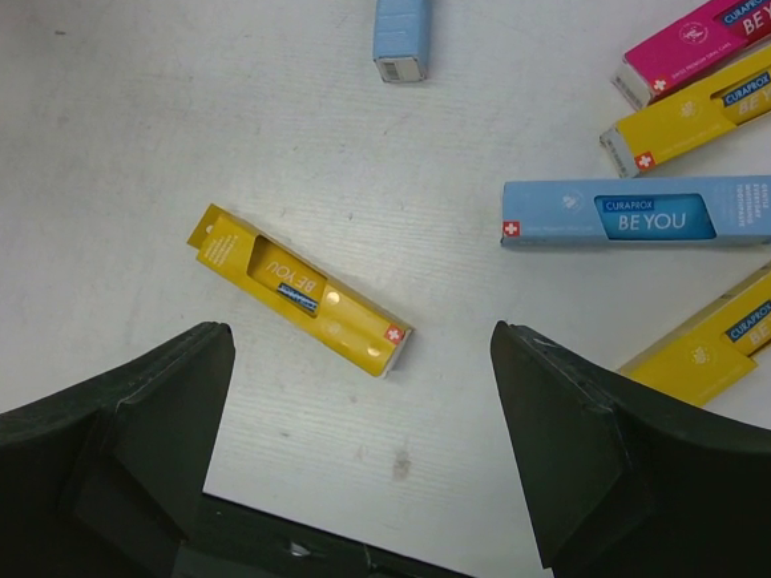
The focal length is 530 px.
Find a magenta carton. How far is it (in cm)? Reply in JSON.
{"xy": [754, 9], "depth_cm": 32.2}
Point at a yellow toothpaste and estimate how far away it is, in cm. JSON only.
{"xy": [751, 87], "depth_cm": 31.5}
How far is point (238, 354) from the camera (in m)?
0.394
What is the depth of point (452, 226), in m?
0.373
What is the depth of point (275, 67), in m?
0.420
